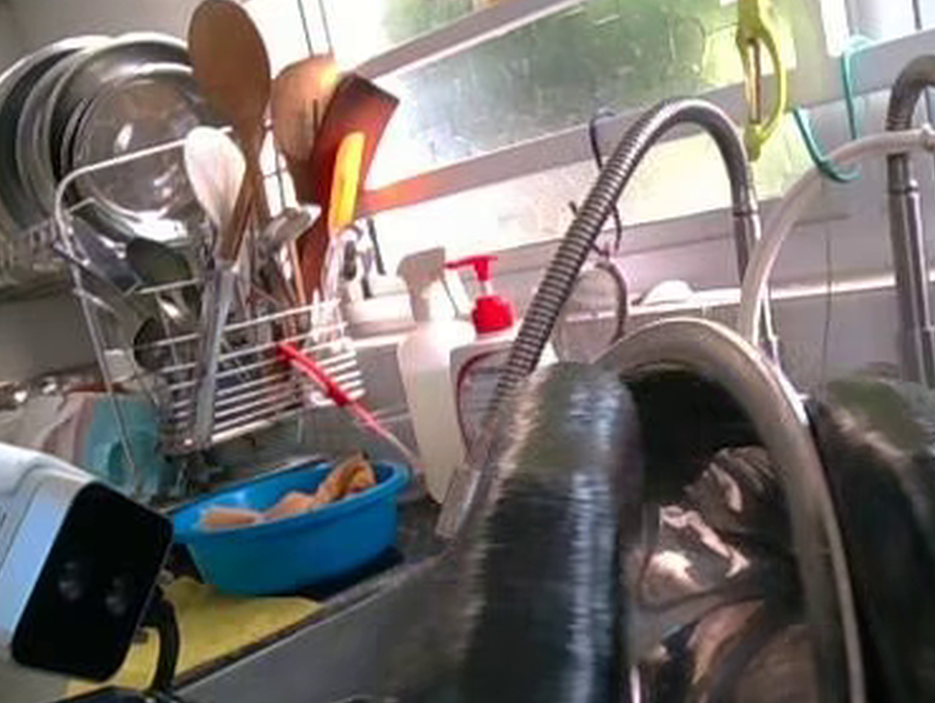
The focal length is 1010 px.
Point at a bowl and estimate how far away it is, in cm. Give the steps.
Location: (319, 547)
Edge pixels: (192, 553), (396, 505)
Span in pixels = sqrt((396 - 192)^2 + (553 - 505)^2) = 210 px
Actual span: about 13.5 cm
Distance from the camera = focal length * actual span / span in pixels = 1010 * 13.5 / 210 = 64.9 cm
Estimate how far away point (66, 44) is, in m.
0.824
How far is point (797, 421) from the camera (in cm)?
8.7
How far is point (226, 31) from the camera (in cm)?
71.2
